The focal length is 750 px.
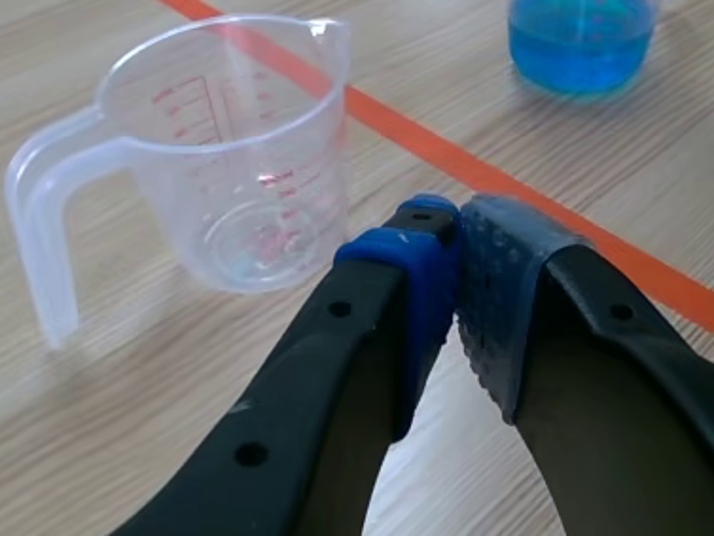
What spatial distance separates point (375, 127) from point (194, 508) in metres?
0.344

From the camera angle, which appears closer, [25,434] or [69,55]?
[25,434]

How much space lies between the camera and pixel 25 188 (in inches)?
10.35

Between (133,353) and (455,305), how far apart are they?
205mm

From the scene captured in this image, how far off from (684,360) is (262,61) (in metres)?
0.261

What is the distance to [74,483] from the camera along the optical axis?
0.258m

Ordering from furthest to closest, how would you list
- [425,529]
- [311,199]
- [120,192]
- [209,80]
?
[120,192] → [209,80] → [311,199] → [425,529]

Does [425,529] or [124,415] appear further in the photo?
[124,415]

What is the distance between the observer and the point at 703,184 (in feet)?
1.112

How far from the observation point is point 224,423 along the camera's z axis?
0.071 meters

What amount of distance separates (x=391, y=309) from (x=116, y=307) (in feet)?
0.808

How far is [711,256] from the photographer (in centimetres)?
30.6

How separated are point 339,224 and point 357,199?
4.2 cm

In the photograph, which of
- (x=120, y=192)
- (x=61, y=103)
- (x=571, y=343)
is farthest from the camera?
(x=61, y=103)

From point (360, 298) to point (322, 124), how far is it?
17.9 cm

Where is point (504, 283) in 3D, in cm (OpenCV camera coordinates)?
(2.1, 0.2, 10.6)

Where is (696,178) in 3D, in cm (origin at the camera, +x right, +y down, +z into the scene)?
(16.0, -4.2, 34.3)

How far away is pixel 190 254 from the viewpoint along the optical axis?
29.5 cm

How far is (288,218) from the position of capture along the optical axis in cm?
28.2

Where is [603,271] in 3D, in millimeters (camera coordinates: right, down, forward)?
(31, 0, 93)

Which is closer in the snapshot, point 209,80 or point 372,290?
point 372,290

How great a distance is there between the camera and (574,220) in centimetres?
32.8

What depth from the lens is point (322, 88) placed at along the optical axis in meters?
0.294
